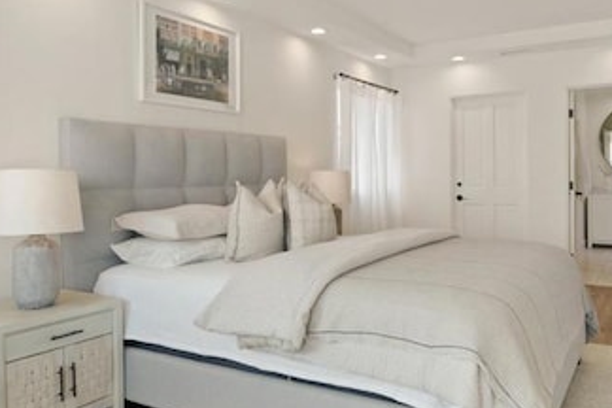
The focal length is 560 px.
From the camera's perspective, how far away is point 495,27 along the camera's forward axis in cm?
521

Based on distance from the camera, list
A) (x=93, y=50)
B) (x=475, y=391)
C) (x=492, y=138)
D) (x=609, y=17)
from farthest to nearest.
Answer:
(x=492, y=138) > (x=609, y=17) > (x=93, y=50) > (x=475, y=391)

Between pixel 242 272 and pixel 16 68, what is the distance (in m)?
1.54

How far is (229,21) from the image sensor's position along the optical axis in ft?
13.5

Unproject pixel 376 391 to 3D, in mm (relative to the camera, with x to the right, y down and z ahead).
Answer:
(260, 678, 2052)

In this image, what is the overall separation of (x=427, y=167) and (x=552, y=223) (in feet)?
4.98

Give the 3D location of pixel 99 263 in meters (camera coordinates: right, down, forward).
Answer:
(-1.11, 0.32, 3.08)

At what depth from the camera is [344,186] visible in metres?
4.86

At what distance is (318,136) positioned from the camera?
511 centimetres

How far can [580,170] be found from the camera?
8.13 meters

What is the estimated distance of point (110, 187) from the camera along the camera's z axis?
10.4 feet

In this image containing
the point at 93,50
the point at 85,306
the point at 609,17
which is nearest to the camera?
the point at 85,306

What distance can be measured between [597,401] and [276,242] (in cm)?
185

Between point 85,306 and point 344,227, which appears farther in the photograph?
point 344,227

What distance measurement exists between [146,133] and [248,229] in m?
0.91

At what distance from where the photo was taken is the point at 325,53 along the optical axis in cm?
525

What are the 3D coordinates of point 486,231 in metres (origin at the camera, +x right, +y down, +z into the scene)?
(2.06, 0.31, 6.32)

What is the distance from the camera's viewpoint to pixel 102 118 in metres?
3.23

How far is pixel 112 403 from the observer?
272 centimetres

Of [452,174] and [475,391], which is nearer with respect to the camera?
[475,391]

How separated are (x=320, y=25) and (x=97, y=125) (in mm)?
2210

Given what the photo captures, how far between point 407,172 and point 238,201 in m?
3.91

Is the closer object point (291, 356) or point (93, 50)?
point (291, 356)
